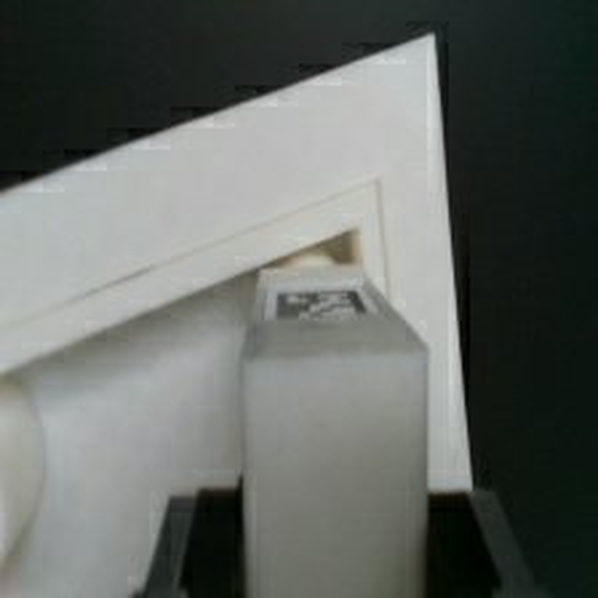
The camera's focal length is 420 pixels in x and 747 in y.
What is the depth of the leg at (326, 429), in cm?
7.0
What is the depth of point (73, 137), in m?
0.15
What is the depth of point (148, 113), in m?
0.15
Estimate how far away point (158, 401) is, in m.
0.16
